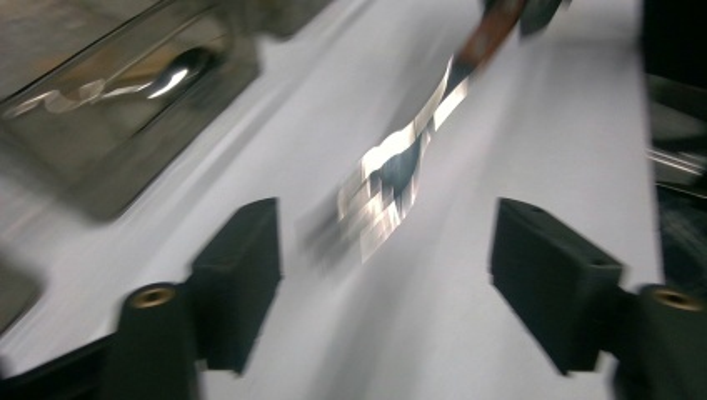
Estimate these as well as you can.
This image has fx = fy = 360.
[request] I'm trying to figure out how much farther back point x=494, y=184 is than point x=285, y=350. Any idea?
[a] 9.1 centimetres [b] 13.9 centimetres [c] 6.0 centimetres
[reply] c
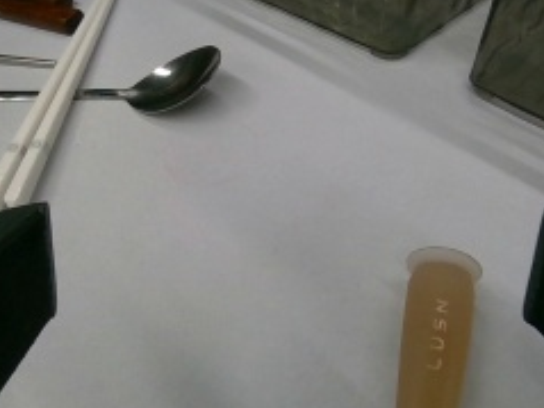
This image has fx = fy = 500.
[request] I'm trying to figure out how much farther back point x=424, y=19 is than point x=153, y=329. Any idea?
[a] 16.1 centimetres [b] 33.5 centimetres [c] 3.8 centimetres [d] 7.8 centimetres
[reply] d
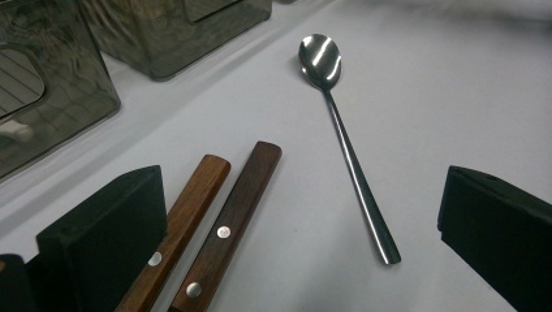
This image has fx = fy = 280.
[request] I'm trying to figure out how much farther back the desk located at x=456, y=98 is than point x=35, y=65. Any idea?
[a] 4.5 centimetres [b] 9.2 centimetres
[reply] b
